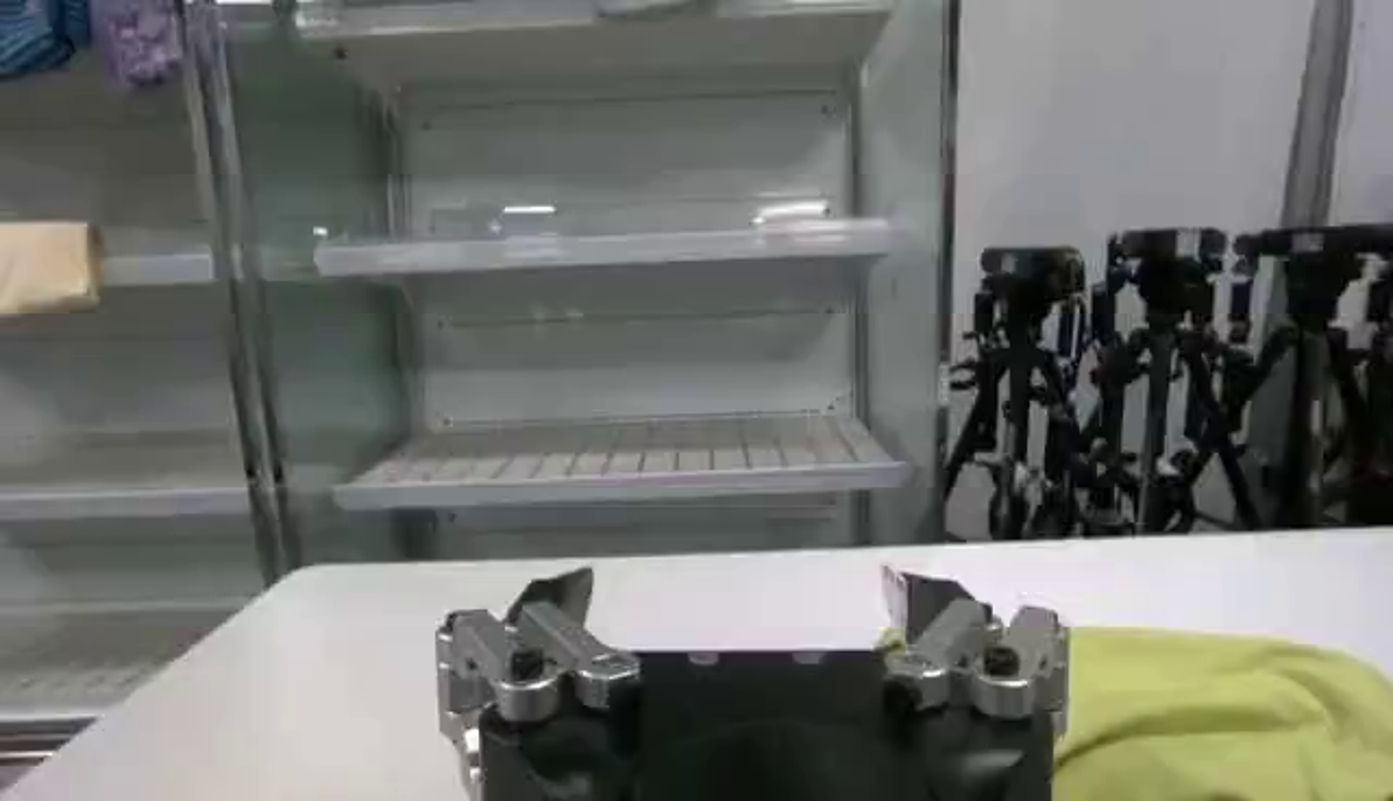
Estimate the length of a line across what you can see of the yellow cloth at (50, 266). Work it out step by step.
Real size ≈ 13.1 cm
Edges: (50, 223), (50, 310)
Size in pixels = 310 − 223 = 87 px
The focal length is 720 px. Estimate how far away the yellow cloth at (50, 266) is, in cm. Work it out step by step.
Distance from the camera = focal length × real size ÷ size in pixels = 720 × 13.1 ÷ 87 = 108.4 cm
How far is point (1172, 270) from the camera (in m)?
1.244
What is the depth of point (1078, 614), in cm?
53.6
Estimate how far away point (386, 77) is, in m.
1.291
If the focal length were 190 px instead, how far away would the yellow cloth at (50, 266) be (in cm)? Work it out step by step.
Distance from the camera = focal length × real size ÷ size in pixels = 190 × 13.1 ÷ 87 = 28.6 cm
